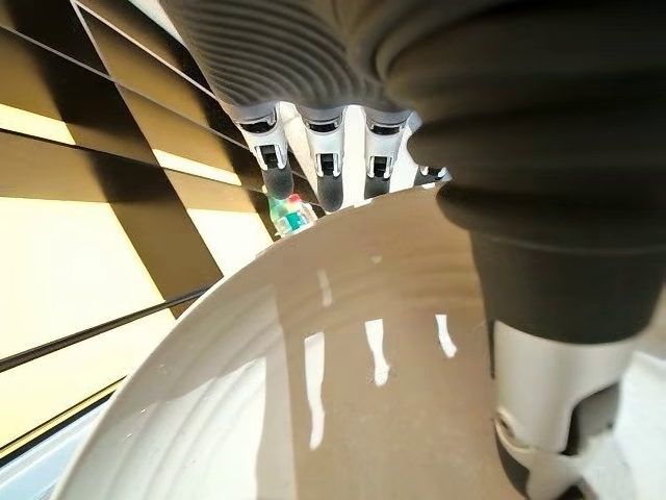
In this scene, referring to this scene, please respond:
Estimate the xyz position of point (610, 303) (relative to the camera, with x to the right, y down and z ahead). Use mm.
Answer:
(45, 6, 54)

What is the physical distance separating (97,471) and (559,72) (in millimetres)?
136

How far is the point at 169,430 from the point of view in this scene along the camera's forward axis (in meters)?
0.104

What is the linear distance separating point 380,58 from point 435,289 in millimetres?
90

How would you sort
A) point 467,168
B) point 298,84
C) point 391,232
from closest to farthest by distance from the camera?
1. point 467,168
2. point 298,84
3. point 391,232

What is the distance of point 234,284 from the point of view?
0.115 metres

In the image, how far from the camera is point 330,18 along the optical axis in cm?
6.5

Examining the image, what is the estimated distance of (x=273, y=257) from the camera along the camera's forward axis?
118mm

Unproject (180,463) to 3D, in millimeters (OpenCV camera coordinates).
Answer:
(-51, 62, 104)

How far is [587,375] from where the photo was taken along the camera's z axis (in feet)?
0.199

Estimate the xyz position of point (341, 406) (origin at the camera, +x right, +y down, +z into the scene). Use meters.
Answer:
(0.001, 0.051, 0.122)

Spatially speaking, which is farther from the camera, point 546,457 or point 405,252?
point 405,252

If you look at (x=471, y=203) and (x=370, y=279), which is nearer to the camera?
(x=471, y=203)

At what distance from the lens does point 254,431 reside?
115 mm

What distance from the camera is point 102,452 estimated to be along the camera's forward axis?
0.092m

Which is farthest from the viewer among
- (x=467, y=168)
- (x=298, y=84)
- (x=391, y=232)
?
(x=391, y=232)

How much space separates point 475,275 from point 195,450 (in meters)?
0.112

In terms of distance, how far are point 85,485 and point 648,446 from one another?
15.6 centimetres

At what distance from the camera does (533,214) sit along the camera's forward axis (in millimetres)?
53

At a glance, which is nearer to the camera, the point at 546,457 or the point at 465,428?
the point at 546,457

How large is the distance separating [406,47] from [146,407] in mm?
116

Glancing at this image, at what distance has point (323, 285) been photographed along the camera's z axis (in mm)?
128

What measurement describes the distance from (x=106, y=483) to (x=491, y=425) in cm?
11.8
